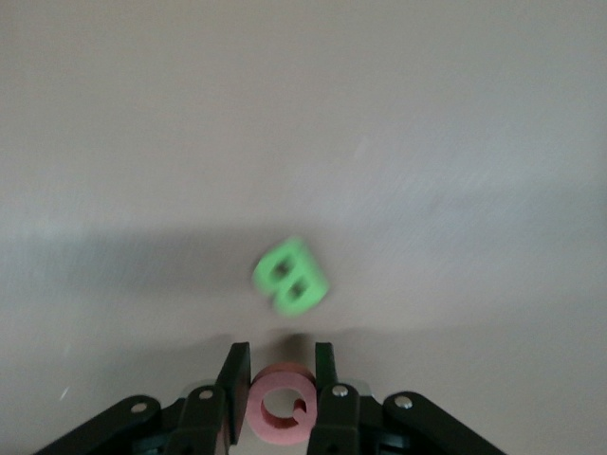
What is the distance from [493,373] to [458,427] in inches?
3.83

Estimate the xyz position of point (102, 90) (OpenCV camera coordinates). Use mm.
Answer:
(-99, -67, 176)

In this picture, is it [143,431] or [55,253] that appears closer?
[143,431]

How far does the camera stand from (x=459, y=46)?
0.591 feet

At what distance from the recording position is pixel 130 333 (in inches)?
6.90

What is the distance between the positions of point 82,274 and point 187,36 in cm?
12.6

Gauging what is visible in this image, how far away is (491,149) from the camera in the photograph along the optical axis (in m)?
0.180

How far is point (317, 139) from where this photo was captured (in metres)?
0.178

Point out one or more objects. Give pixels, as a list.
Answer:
- pink ring-shaped letter (282, 409)

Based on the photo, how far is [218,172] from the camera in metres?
0.177

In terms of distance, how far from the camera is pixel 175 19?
178 millimetres

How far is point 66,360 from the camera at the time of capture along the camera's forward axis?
174 mm

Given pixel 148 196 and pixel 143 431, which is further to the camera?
pixel 148 196

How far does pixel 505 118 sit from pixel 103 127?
19.7cm

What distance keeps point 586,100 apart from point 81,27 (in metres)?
0.251

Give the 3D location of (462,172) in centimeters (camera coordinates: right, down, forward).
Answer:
(7.7, -2.7, 17.9)

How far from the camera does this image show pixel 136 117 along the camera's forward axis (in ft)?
0.580
